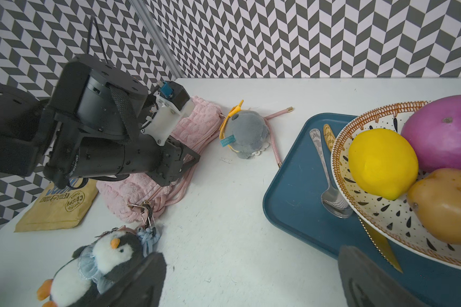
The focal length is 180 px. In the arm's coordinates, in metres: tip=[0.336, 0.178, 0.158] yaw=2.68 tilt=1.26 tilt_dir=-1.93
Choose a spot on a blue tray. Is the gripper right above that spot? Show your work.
Blue tray: at (289, 180)
Going straight down, the gripper lands at: (277, 299)
Error right in the image ≈ 0.041 m
Error up in the image ≈ 0.137 m
Image right, in the arm's axes = (cos(yaw), sin(yaw)) = (cos(2.68), sin(2.68)) = (-0.895, 0.445)
Image up, in the arm's axes = (-sin(yaw), cos(yaw)) = (-0.445, -0.895)
Move = error right × image right + error up × image up = 0.041 × (-0.895, 0.445) + 0.137 × (-0.445, -0.895) = (-0.098, -0.104) m
Goal = tip + move = (0.336, 0.178) + (-0.098, -0.104) = (0.238, 0.074) m
Length of the move = √((-0.098)² + (-0.104)²) = 0.143 m
Lined up (within 0.02 m)? 0.143 ≥ 0.02, so no
